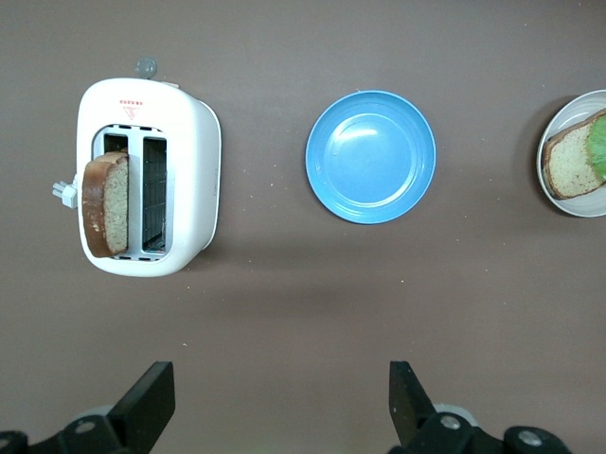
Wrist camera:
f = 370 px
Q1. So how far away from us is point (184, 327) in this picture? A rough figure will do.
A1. Maybe 61 cm.

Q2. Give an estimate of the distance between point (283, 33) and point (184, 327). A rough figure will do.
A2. They're about 49 cm apart.

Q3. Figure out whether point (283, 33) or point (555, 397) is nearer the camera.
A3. Point (283, 33), I think.

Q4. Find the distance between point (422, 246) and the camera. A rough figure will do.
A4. It's about 61 cm away.

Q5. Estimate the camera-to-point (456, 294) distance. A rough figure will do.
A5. 63 cm.

